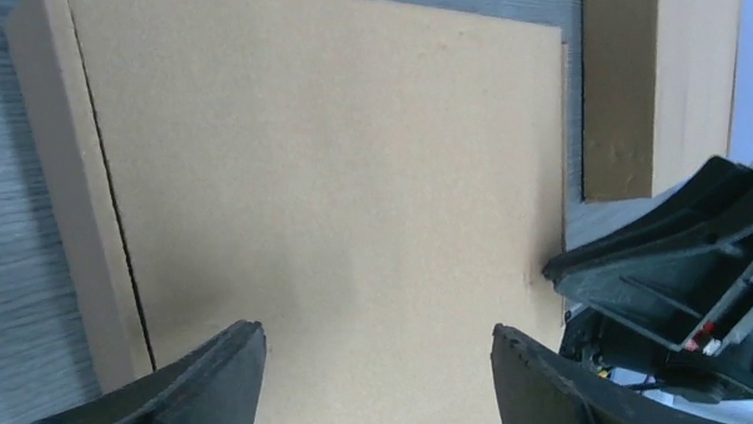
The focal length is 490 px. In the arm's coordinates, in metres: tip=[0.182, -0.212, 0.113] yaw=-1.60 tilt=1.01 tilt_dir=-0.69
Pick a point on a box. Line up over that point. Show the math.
Box: pixel (659, 25)
Spot straight below the gripper: (300, 310)
Error right in the image ~ 0.330 m
Error up in the image ~ 0.173 m
Image right, in the arm's axes = (cos(yaw), sin(yaw)) = (cos(-1.60), sin(-1.60)) = (-0.029, -1.000)
Image up, in the arm's axes = (-sin(yaw), cos(yaw)) = (1.000, -0.029)
Move = error right * image right + error up * image up = 0.330 * (-0.029, -1.000) + 0.173 * (1.000, -0.029) = (0.163, -0.335) m
Target = tip + move = (0.182, -0.212) + (0.163, -0.335) = (0.345, -0.547) m
Length of the move = sqrt(0.163**2 + (-0.335)**2) = 0.373 m
Lined up already (within 0.02 m)? 0.373 >= 0.02, so no
